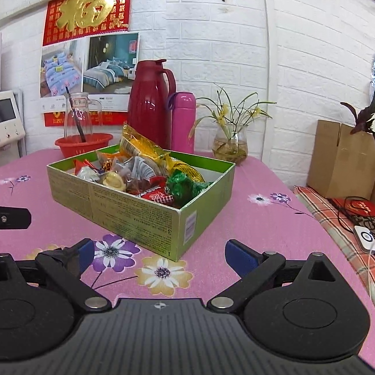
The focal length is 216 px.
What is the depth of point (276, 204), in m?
0.37
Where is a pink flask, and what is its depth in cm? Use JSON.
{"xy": [183, 122], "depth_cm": 52.9}
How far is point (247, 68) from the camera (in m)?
0.58
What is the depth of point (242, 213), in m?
0.34
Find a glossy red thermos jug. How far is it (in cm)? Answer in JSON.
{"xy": [150, 104], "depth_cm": 56.6}
